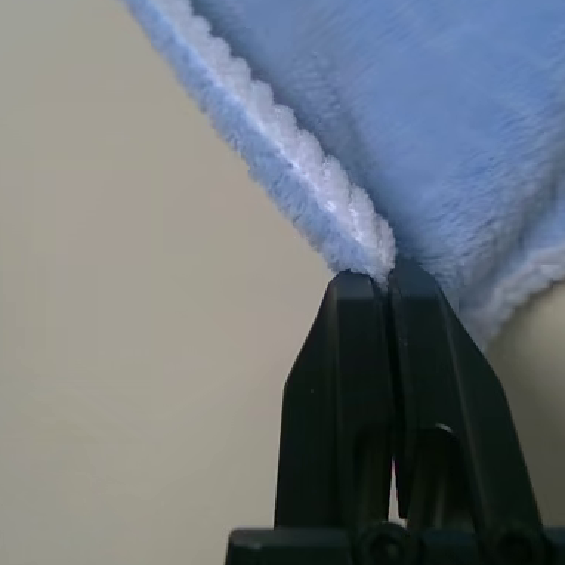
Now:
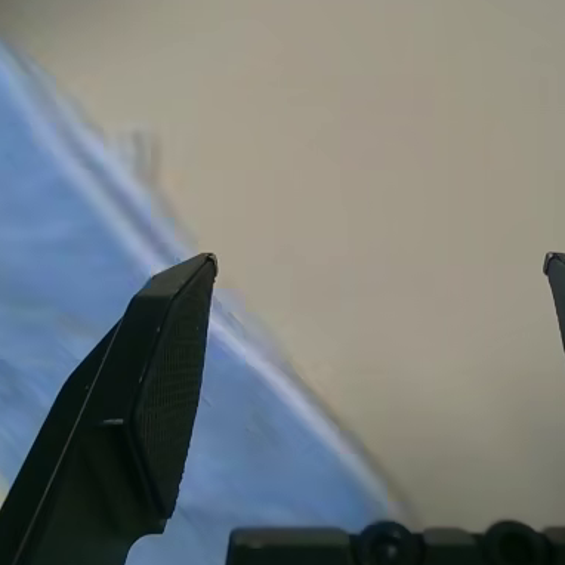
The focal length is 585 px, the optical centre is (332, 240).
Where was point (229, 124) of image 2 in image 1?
out of view
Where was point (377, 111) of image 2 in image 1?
out of view
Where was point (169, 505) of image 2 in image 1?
on the gripper
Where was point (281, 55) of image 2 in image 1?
out of view
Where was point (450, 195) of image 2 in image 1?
out of view
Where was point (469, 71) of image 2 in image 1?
out of view
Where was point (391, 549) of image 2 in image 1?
on the gripper
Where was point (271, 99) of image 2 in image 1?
out of view
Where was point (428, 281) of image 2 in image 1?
out of view
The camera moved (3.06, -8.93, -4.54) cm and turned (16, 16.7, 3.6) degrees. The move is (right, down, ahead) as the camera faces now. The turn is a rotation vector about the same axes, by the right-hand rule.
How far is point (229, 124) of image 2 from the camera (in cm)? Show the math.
In image 1: out of view, so can't triangulate
Estimated depth ≈ 29.6 cm
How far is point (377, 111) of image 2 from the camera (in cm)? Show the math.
In image 1: out of view, so can't triangulate
Estimated depth ≈ 30.4 cm
